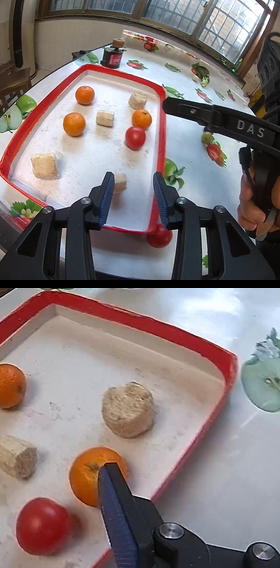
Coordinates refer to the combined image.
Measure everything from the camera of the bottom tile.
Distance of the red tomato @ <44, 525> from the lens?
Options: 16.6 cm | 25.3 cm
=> 16.6 cm
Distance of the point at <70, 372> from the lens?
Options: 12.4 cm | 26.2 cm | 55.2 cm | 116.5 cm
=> 26.2 cm
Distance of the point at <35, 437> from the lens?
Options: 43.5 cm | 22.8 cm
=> 22.8 cm
